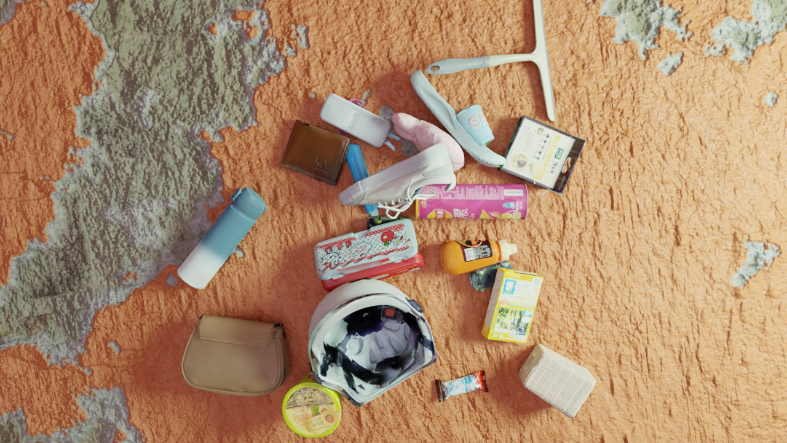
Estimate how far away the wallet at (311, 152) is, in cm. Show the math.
Edges: (288, 141), (344, 161)
True size ~ 11.7 cm
Size in the image = sqrt((344 - 288)**2 + (161 - 141)**2) = 59 px
Focal length ~ 560 px
Depth = focal length * true size / size in the image = 560 * 11.7 / 59 = 111.1 cm
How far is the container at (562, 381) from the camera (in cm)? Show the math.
Edges: (526, 358), (586, 398)
True size ~ 14.0 cm
Size in the image = sqrt((586 - 526)**2 + (398 - 358)**2) = 72 px
Depth = focal length * true size / size in the image = 560 * 14.0 / 72 = 108.9 cm
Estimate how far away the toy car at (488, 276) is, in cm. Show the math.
Edges: (471, 285), (512, 264)
True size ~ 9.0 cm
Size in the image = sqrt((512 - 471)**2 + (285 - 264)**2) = 46 px
Depth = focal length * true size / size in the image = 560 * 9.0 / 46 = 109.6 cm
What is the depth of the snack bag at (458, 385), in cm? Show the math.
Edges: (436, 390), (485, 380)
True size ~ 10.1 cm
Size in the image = sqrt((485 - 436)**2 + (390 - 380)**2) = 50 px
Depth = focal length * true size / size in the image = 560 * 10.1 / 50 = 113.1 cm
